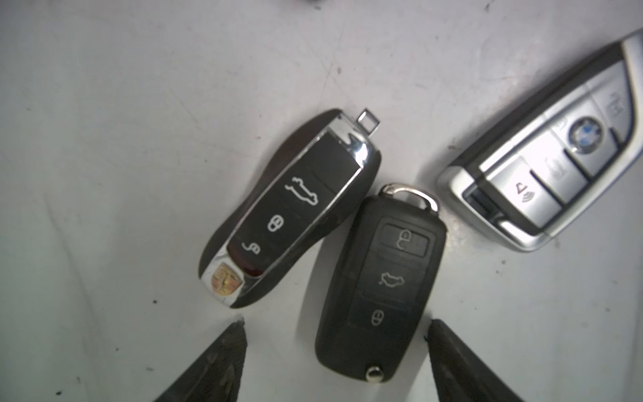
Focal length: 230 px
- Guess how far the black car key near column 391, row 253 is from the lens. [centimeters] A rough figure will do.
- 7 cm.
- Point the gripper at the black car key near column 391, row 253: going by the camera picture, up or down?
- Up.
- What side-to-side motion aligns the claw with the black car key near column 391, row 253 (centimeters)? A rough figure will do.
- Right: 2 cm.
